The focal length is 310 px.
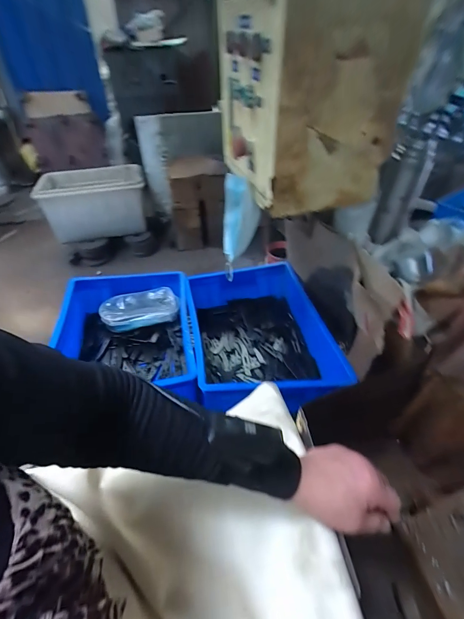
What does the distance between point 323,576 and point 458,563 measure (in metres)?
0.217

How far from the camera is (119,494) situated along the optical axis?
0.366 m

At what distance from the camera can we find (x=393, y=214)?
0.599 metres

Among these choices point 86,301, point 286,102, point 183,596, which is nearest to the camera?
point 183,596

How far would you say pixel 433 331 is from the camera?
1.633 ft

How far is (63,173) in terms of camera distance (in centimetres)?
210.7

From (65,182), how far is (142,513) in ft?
7.350

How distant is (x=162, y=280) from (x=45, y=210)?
1743 millimetres

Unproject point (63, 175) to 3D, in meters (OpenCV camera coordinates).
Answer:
(-1.150, -0.915, 2.111)

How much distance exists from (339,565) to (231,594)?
11.8 centimetres

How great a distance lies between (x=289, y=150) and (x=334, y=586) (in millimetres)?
508

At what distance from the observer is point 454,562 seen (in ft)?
1.299

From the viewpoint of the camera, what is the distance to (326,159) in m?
0.477

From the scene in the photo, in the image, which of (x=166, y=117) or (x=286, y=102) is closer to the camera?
(x=286, y=102)

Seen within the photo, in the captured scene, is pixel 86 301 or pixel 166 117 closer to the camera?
pixel 86 301

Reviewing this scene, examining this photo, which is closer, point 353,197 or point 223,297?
point 353,197

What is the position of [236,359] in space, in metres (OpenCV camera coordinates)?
(0.011, 0.126, 0.775)

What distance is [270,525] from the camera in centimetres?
36.2

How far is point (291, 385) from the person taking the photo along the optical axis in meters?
0.579

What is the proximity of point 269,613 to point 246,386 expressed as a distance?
29.2cm

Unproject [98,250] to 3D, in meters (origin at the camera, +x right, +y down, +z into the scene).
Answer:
(-0.948, -0.423, 2.201)

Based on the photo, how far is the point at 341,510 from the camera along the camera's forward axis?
322 mm

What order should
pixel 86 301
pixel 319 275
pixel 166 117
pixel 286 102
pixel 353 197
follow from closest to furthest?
pixel 286 102, pixel 353 197, pixel 319 275, pixel 86 301, pixel 166 117
